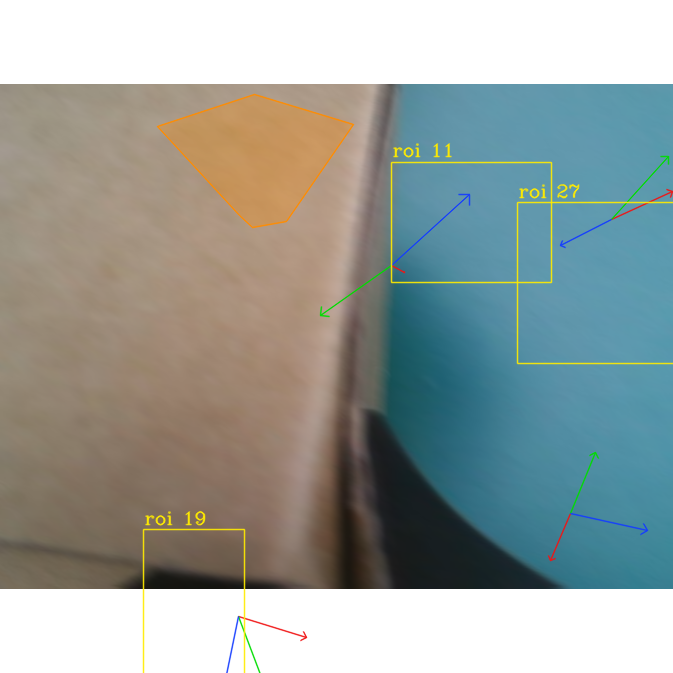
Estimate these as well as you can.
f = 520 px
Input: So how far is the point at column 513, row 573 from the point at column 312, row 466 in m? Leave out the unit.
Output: 0.027
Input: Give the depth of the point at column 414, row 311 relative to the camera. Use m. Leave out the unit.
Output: 0.275
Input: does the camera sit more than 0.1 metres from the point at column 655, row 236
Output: Yes.
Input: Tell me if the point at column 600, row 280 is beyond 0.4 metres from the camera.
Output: No.
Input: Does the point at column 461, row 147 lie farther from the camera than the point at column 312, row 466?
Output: Yes.
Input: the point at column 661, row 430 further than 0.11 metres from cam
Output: Yes.
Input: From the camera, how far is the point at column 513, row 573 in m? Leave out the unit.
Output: 0.062
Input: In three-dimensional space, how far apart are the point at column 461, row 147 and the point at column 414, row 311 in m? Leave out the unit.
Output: 0.090
